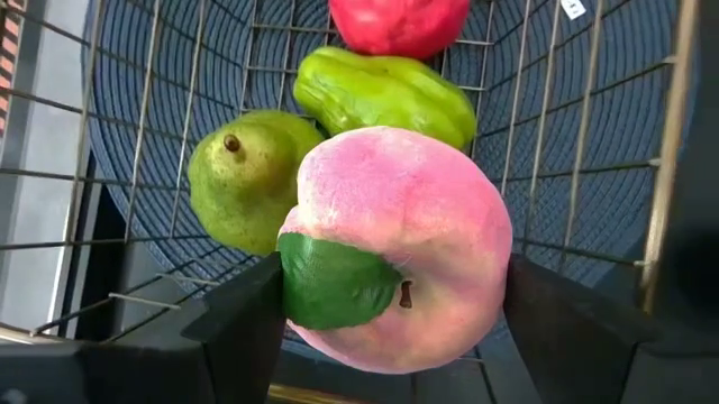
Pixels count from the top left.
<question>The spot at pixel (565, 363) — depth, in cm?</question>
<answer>7.6</answer>
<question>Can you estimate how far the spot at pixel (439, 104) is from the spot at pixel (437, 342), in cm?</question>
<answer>11.7</answer>
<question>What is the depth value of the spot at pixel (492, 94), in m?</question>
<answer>0.224</answer>
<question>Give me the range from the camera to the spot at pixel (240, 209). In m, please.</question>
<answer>0.161</answer>
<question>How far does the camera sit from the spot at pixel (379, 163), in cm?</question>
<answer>9.1</answer>
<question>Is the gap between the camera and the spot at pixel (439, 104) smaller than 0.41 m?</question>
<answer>yes</answer>
